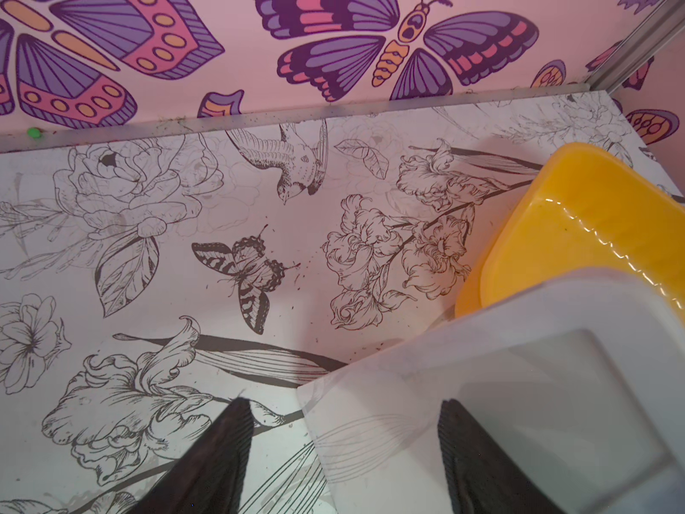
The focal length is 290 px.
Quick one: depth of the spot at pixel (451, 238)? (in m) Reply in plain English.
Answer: It's 0.309 m away.
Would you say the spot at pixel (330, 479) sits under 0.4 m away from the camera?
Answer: Yes.
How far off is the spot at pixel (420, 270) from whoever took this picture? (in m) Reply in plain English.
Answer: Somewhere near 0.290 m.
